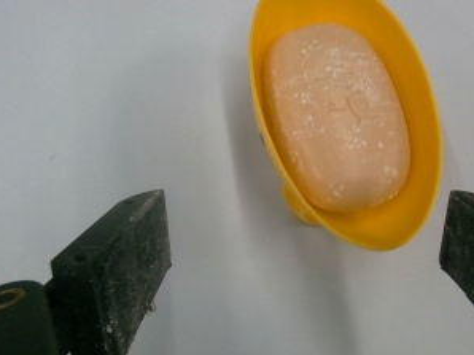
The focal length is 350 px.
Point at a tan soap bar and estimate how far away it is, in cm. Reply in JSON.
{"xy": [336, 110], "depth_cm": 13.8}
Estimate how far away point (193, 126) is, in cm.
19.4
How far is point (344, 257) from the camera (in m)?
0.175
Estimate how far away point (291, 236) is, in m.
0.177
